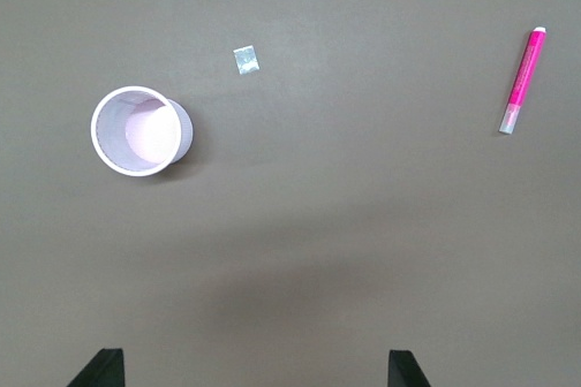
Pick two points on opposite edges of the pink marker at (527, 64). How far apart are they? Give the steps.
True size: about 13.2 cm
Edge pixels: (505, 133), (540, 27)
Size in the image = sqrt((540 - 505)^2 + (133 - 27)^2) = 112 px
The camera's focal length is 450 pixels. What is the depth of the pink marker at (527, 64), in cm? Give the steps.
Depth = focal length * true size / size in the image = 450 * 13.2 / 112 = 53.0 cm
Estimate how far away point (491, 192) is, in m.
0.568
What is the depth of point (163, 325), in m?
0.573
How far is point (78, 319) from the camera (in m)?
0.568
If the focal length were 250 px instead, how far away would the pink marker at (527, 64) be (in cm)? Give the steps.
Depth = focal length * true size / size in the image = 250 * 13.2 / 112 = 29.5 cm
